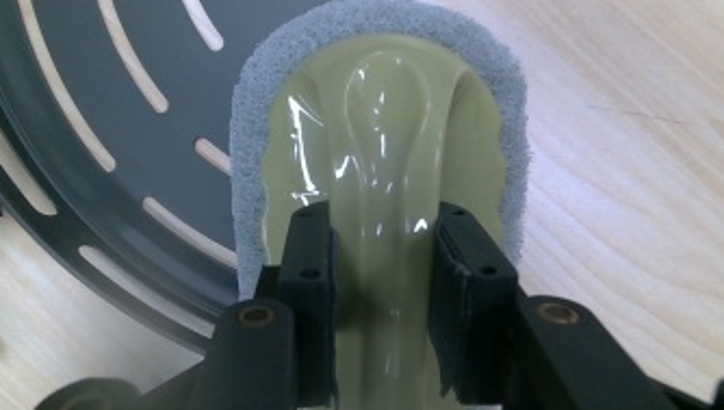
Operator: Is the sponge at (380,189) further away from the camera than the desk at (657,116)?
Robot: No.
Operator: distance camera the slotted dark plate at (126,83)
Robot: 226 mm.
Operator: Along the viewing direction, how far away is the point at (462,59)?
Robot: 107 mm.
Operator: Does the point at (490,183) lie farther from the camera than the point at (367,354)?
Robot: Yes.
Operator: How far is the slotted dark plate at (126,83) to the desk at (657,116)?
Robot: 249 mm.
Operator: Work out how far the point at (202,172) is from the sponge at (380,189).
Robot: 160 mm.
